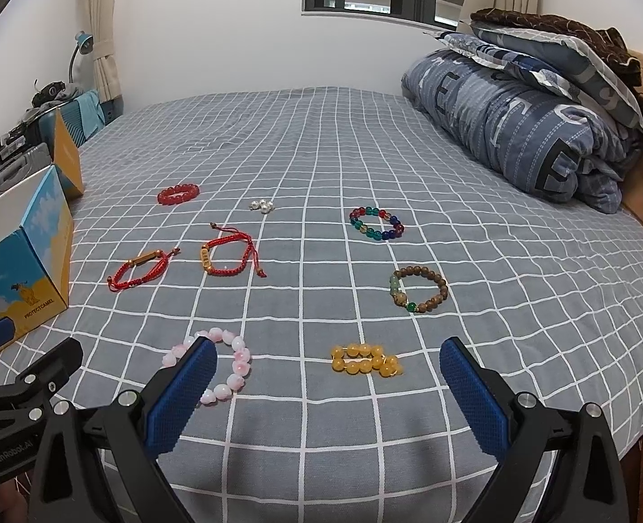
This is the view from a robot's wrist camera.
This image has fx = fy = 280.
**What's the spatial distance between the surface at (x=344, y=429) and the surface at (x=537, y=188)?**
About 60.1 centimetres

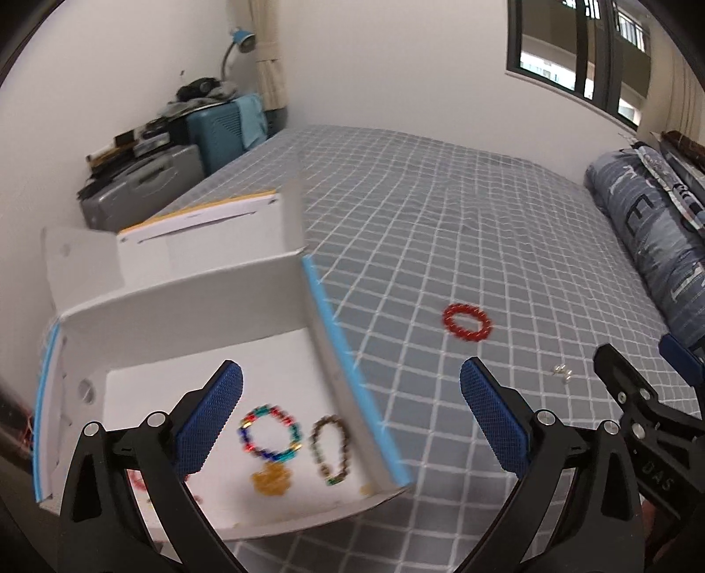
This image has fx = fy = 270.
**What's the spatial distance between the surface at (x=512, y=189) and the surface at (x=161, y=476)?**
About 99.5 centimetres

